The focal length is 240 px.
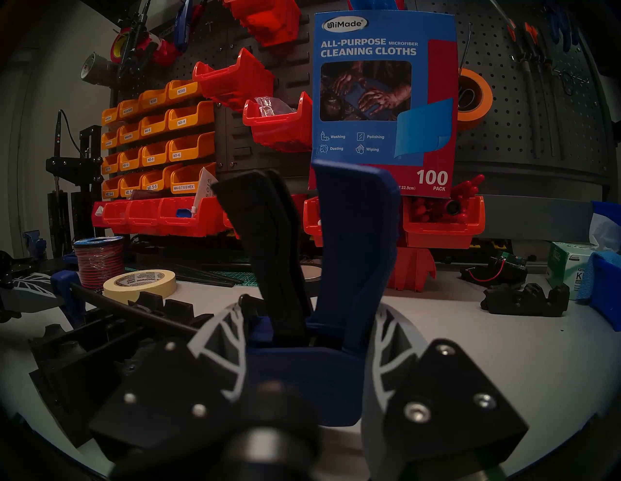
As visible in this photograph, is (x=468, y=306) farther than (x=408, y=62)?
Yes

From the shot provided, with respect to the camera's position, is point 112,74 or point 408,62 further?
point 112,74

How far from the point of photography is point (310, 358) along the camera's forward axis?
95mm

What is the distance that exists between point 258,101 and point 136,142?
48.9 centimetres

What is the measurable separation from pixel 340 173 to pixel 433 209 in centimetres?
26.9

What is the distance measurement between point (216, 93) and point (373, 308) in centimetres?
47.8

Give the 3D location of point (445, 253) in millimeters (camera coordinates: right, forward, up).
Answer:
(326, 532, -36)

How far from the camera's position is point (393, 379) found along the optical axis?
66 mm

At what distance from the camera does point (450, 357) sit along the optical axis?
0.069 metres

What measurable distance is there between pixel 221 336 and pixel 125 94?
37.73 inches

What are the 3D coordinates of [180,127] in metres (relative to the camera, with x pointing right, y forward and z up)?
(-0.290, 0.510, 0.258)

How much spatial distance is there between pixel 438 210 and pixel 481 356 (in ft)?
0.580

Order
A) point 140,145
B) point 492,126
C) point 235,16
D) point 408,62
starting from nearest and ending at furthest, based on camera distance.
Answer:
point 408,62
point 235,16
point 492,126
point 140,145

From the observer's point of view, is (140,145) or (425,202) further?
(140,145)

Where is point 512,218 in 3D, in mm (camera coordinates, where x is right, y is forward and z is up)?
(385, 387, 38)

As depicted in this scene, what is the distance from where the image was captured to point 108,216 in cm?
49.6

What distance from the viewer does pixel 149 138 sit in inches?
24.02

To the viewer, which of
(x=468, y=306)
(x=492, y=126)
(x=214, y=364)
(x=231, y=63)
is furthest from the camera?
(x=231, y=63)

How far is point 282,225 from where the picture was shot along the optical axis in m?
0.089

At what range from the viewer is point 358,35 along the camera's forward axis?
0.256m

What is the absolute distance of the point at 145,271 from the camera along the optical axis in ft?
1.326

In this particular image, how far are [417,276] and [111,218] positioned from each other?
64.9cm

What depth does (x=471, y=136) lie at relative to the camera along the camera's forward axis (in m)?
0.414
